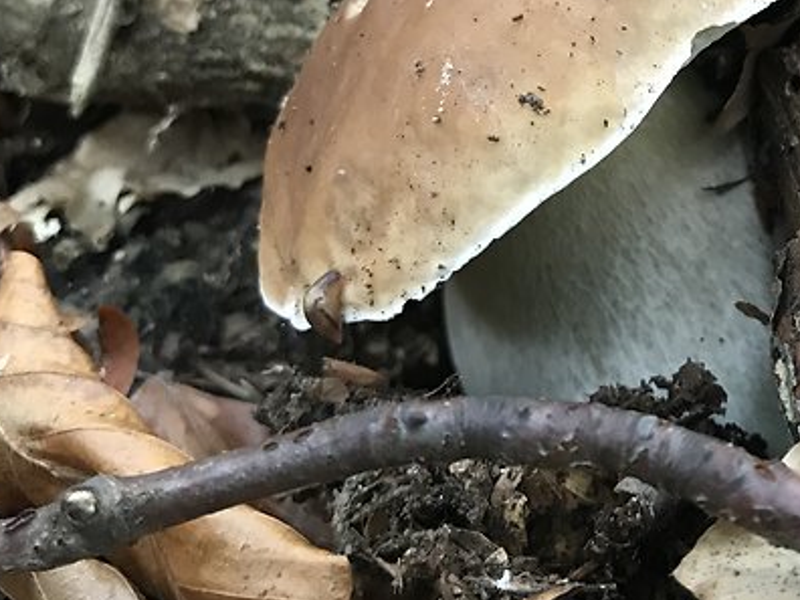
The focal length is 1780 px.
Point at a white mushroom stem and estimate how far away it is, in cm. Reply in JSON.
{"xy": [631, 275], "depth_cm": 26.4}
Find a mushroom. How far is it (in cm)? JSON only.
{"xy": [528, 124], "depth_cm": 22.8}
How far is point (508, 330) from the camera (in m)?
0.266
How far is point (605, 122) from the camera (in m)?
0.228
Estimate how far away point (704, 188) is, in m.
0.271
